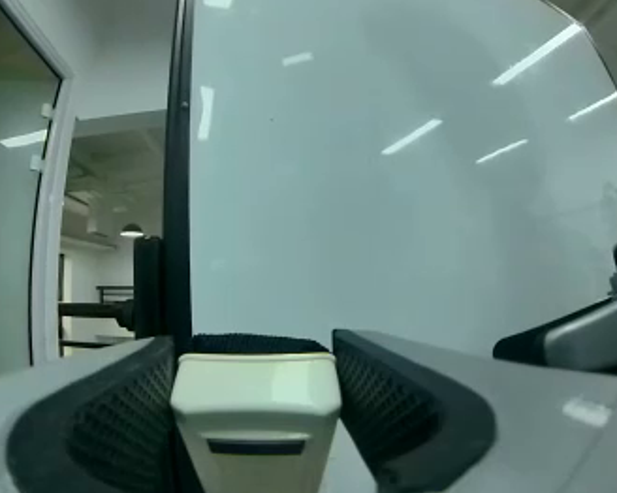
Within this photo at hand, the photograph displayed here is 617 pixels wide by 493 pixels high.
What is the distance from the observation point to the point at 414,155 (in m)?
0.270

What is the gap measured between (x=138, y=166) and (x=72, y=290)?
5.888 ft

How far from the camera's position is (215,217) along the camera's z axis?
0.204 metres

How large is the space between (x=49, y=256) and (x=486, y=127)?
1712 millimetres

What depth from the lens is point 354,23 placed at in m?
0.273

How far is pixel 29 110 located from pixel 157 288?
163.5 centimetres

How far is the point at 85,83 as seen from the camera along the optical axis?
124.0cm

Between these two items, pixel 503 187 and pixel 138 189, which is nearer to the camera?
pixel 503 187

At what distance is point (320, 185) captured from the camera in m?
0.235

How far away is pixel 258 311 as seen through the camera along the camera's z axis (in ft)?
0.683

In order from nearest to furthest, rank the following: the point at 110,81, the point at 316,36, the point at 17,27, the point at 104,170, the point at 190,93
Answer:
the point at 190,93 < the point at 316,36 < the point at 17,27 < the point at 110,81 < the point at 104,170

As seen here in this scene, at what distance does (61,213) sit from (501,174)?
1791 mm

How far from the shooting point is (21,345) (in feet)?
3.065

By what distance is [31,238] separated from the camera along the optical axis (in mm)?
1017

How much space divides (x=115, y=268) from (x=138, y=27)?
8.635ft

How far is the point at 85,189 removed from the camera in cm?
248.3

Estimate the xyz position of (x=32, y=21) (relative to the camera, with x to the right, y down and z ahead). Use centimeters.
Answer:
(-129.4, -107.7, 69.0)

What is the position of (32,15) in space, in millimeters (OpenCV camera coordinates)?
(-1314, -1125, 688)

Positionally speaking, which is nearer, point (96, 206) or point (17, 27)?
point (17, 27)

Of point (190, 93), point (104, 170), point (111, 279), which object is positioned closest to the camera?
point (190, 93)

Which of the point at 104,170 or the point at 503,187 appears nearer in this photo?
the point at 503,187

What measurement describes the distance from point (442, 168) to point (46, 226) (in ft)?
5.415

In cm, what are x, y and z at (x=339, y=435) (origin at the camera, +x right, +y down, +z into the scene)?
(3.0, 15.2, 21.6)
